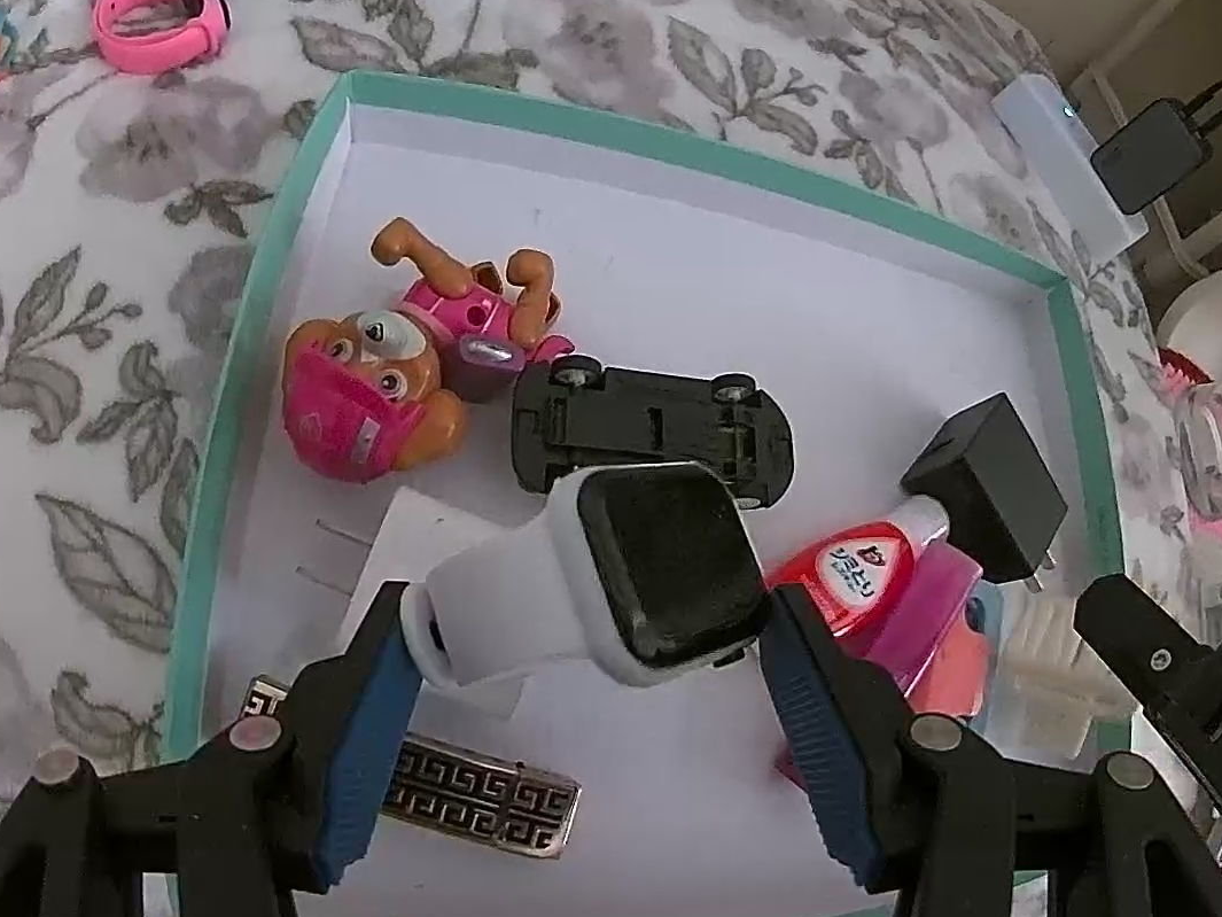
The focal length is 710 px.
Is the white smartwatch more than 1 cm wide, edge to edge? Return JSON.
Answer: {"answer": true}
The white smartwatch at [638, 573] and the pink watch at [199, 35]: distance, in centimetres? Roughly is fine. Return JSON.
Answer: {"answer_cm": 24}
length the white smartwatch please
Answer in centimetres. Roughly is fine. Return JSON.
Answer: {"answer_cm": 6}
